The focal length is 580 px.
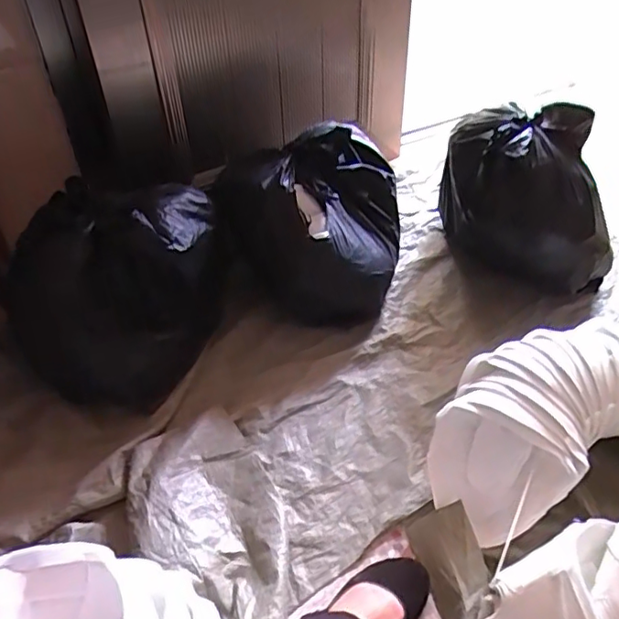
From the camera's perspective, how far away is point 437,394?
1038 millimetres

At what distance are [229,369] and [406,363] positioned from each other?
0.331 m

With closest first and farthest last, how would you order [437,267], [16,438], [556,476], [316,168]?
[556,476]
[16,438]
[316,168]
[437,267]

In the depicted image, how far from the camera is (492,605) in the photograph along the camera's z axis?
719mm

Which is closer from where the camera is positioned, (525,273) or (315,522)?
(315,522)

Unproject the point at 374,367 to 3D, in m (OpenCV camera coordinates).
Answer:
(0.120, 0.108, 1.079)

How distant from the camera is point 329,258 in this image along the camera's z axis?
1080 mm

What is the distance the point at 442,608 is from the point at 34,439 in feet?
2.208

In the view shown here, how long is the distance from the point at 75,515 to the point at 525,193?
0.946 metres

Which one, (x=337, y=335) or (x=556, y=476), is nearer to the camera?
(x=556, y=476)

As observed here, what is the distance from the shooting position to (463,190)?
118.2 cm

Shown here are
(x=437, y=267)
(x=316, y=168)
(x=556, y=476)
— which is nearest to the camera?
(x=556, y=476)

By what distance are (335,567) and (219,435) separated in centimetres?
27.6

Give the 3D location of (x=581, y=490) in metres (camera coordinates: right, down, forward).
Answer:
(0.392, 0.260, 0.837)

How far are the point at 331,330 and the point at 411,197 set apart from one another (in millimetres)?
542

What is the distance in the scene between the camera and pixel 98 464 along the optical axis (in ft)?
2.940

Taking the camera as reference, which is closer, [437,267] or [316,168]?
[316,168]

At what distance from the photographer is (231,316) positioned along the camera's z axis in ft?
3.589

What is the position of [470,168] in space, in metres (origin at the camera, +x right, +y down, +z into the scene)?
(0.321, -0.281, 1.163)

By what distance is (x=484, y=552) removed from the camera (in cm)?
80.6

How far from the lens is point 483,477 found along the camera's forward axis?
861 mm

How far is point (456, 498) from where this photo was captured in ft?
2.853

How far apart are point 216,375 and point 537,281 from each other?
2.121 feet
